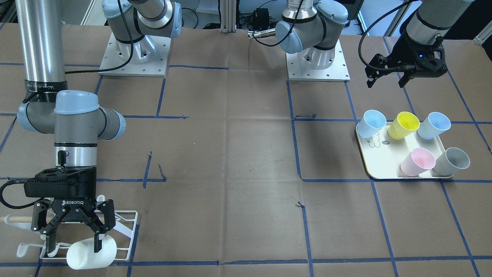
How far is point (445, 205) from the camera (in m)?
0.848
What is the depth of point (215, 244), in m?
0.756
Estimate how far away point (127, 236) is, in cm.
75.3
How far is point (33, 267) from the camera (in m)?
0.706
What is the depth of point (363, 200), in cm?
83.9
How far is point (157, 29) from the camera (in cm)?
89.6
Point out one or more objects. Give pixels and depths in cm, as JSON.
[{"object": "yellow cup", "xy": [405, 122], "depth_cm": 94.5}, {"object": "cream plastic tray", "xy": [383, 155], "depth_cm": 92.2}, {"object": "grey cup", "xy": [453, 159], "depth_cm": 88.2}, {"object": "pink cup", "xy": [420, 159], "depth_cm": 87.7}]
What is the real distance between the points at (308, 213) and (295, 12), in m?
0.639
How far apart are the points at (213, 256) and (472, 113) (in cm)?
109.7
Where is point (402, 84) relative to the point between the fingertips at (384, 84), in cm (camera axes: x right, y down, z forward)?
4.4, 0.1, -0.8
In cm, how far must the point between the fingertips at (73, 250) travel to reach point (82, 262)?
6.1
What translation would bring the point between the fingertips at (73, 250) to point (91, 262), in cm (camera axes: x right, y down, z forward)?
0.5, 4.7, 5.3
